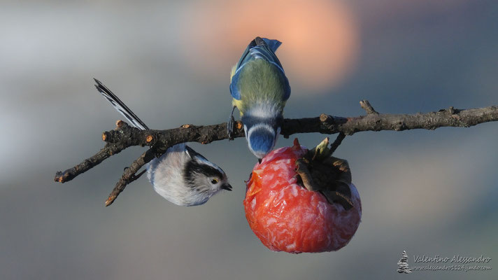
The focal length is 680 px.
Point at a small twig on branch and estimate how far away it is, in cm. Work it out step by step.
Location: (130, 175)
Edge pixels: (105, 206), (153, 148)
Apparent size = sqrt((153 - 105)^2 + (206 - 148)^2) = 75 px
Actual size: about 4.8 cm
Depth = focal length * actual size / apparent size = 680 * 4.8 / 75 = 43.5 cm
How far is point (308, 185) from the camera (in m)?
0.445
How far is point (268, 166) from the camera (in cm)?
46.2
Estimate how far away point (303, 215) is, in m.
0.443
